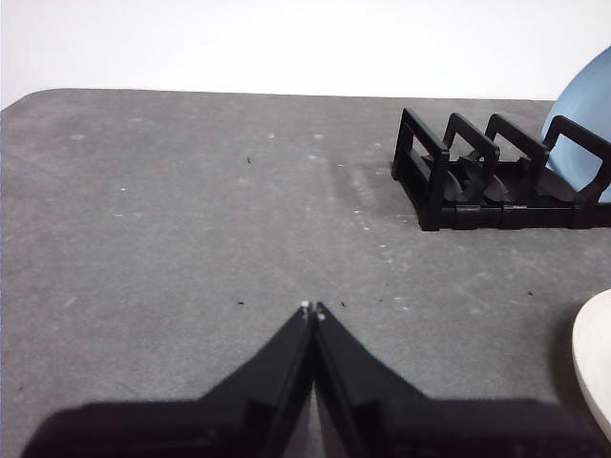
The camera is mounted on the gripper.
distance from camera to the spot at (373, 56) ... 73.7 centimetres
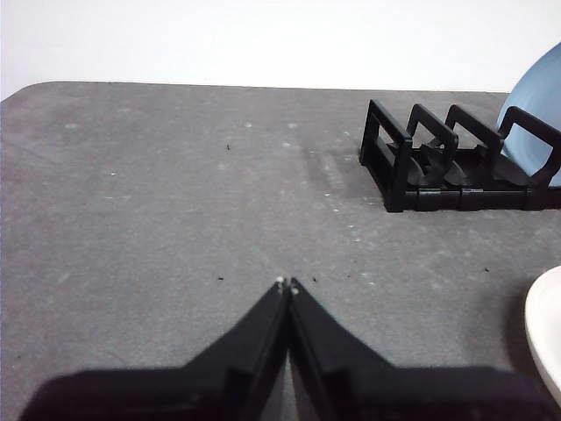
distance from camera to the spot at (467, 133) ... 59.9 centimetres
